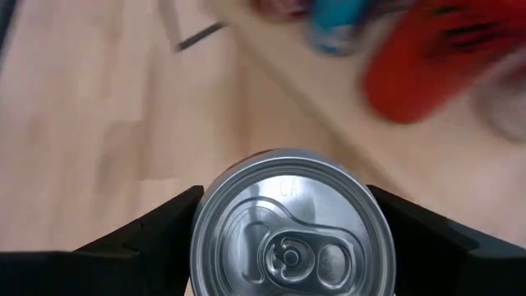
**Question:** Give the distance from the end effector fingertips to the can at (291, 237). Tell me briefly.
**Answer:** From the end effector fingertips to the can at (291, 237) it is 1.3 inches.

